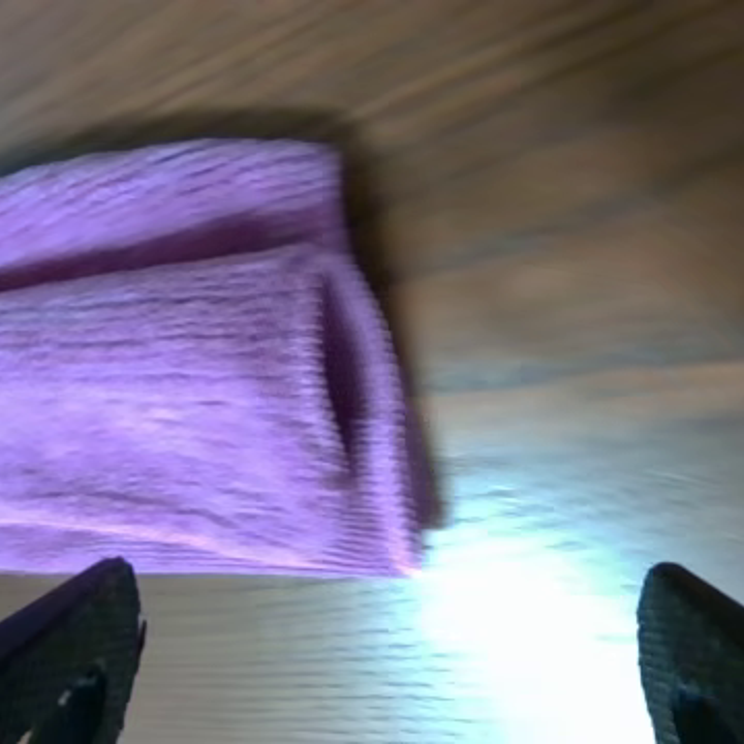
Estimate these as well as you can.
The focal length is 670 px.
According to the wrist camera, the purple cloth at pixel (x=69, y=344) sits relative to the claw's center line at 1.1cm up.
The approach depth from the fingertips to the purple cloth at pixel (x=69, y=344) is about 7.3cm.
In the left-right direction, the purple cloth at pixel (x=69, y=344) is displaced from the claw by 7.4cm left.
